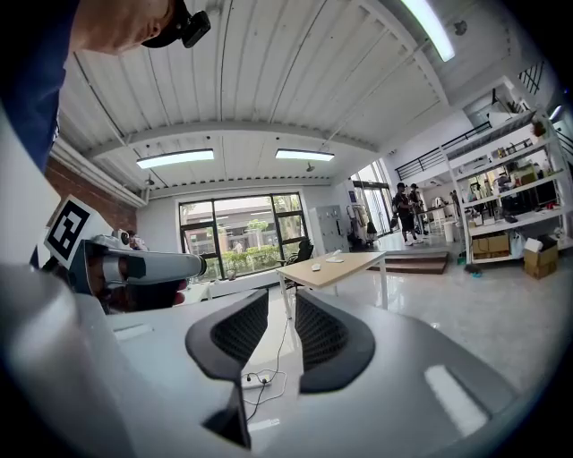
Prompt: What is the true 3D distance from the surface at (356,211) to the table at pixel (340,269)?
Response: Just about 343 cm.

Prompt: Give the depth of the surface at (348,269) relative to the camera.
Response: Roughly 103 cm from the viewpoint.

Prompt: Compare the surface at (327,263) with the surface at (356,211): which one is closer to the camera?
Response: The surface at (327,263) is closer to the camera.

